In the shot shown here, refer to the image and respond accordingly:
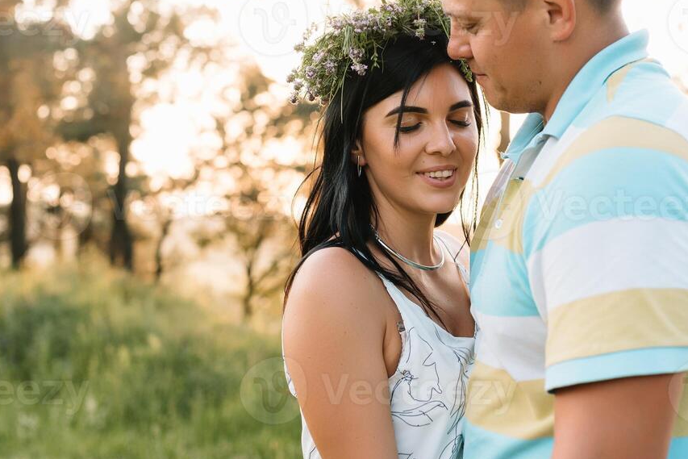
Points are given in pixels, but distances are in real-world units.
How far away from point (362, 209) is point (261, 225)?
15.9 metres

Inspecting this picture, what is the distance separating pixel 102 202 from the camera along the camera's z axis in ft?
75.6

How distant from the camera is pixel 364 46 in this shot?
8.29 feet

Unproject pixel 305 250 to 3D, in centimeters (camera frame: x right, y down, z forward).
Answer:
(-11, 6, 251)

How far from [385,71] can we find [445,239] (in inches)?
28.5

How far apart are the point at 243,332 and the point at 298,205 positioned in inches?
125

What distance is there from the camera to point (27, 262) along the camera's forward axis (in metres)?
18.7

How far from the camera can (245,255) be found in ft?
62.8

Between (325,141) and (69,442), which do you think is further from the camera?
(69,442)

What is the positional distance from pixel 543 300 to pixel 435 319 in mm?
901

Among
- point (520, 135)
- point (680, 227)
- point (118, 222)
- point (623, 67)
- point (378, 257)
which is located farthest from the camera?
point (118, 222)

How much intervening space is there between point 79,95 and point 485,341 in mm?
18413

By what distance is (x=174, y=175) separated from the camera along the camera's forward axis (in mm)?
18313

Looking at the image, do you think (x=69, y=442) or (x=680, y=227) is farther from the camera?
(x=69, y=442)

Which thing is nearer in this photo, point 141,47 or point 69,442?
point 69,442

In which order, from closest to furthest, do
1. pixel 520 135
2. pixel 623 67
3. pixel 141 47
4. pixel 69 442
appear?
1. pixel 623 67
2. pixel 520 135
3. pixel 69 442
4. pixel 141 47

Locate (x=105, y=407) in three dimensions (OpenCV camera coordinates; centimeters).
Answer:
(-249, 186, 883)

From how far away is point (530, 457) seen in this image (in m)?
1.60

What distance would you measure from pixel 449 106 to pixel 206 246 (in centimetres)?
1770

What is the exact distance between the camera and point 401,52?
2.50 meters

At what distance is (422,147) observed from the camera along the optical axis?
2462mm

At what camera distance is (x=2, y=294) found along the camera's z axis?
39.5ft

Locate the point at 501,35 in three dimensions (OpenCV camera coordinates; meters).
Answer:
(0.31, -0.39, 1.71)
